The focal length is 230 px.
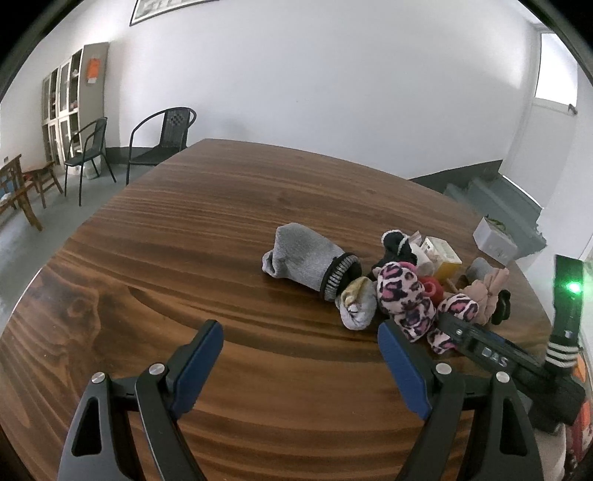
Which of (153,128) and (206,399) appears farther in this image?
(153,128)

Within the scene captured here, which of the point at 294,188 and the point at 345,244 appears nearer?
the point at 345,244

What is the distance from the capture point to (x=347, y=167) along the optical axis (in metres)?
0.583

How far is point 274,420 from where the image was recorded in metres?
0.135

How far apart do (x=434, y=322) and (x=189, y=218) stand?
33.1 cm

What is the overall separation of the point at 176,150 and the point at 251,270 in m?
1.746

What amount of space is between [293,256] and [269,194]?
20.4cm

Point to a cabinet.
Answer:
[70,96]

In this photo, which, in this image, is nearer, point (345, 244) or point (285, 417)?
point (285, 417)

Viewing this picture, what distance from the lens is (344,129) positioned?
155.3cm

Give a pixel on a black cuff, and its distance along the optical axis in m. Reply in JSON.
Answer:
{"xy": [333, 277], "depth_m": 0.194}

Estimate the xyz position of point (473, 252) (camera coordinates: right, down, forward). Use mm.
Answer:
(377, -18, 394)

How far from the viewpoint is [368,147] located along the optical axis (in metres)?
1.608

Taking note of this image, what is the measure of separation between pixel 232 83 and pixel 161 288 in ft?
6.400

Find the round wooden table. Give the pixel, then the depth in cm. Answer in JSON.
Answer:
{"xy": [208, 229], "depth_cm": 27.9}

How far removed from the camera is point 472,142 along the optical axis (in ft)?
4.321

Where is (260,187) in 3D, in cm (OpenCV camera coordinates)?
(-7.1, -13.1, 39.2)

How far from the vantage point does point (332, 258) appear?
0.206m

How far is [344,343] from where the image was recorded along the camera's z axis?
0.196m

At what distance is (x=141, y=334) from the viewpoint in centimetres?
15.8
